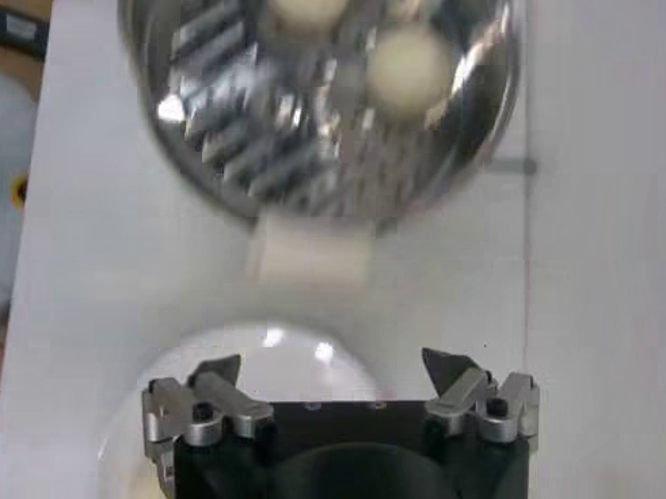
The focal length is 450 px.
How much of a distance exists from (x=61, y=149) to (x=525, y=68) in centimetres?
58.6

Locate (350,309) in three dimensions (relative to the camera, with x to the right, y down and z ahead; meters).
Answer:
(0.020, 0.070, 0.520)

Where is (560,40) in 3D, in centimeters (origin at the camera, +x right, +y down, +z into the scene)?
(30.9, -28.4, 62.0)

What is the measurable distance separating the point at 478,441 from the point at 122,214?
43.7 centimetres

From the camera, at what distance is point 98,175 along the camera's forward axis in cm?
47.1

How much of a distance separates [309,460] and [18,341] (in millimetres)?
436

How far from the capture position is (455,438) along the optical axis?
14.7 centimetres

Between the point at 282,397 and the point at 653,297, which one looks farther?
the point at 282,397

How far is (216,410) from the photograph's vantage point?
152 millimetres

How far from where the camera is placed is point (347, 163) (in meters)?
0.384

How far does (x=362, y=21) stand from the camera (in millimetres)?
397

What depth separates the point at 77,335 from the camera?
44.7 cm

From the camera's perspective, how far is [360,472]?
12.6 centimetres

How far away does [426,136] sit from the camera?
401 mm

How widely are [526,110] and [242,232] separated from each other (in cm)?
40.9

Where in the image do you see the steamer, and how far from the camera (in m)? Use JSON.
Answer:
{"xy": [202, 130], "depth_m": 0.357}

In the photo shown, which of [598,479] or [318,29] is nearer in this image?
[318,29]

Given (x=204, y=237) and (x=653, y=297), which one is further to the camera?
(x=204, y=237)
